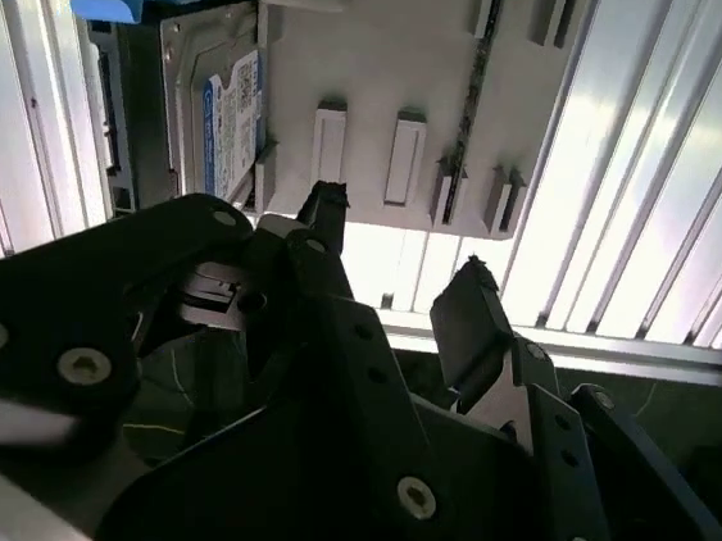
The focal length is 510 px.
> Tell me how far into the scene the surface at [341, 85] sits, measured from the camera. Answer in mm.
294
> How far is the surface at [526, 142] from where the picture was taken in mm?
310
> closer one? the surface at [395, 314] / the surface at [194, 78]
surface at [194, 78]
